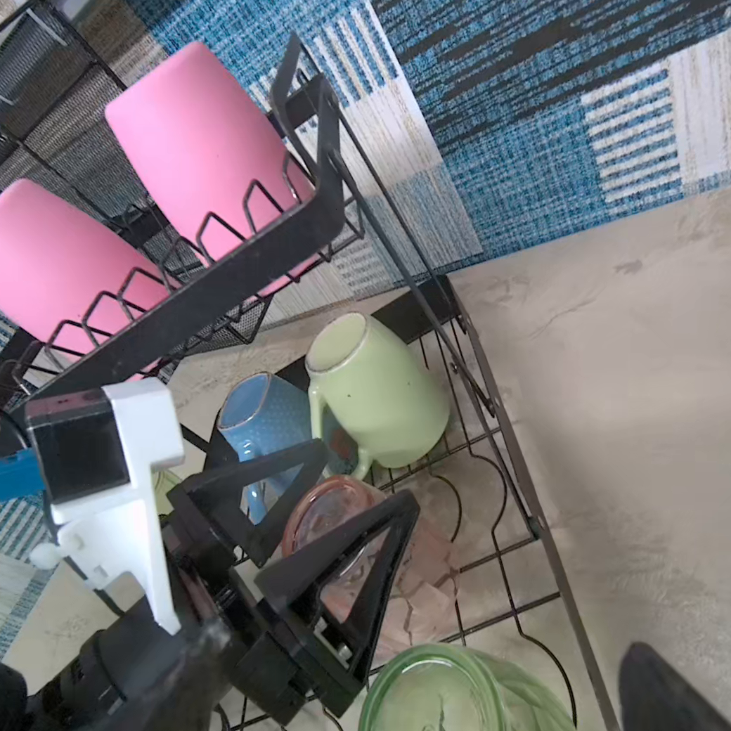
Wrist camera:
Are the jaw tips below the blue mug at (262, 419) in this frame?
Yes.
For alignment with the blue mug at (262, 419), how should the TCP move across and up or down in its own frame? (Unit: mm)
To line the gripper up with the blue mug at (262, 419) in its own frame, it should move 119 millimetres to the left and 79 millimetres down.
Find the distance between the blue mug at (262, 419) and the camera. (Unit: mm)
In camera coordinates, the blue mug at (262, 419) has a depth of 355 millimetres.
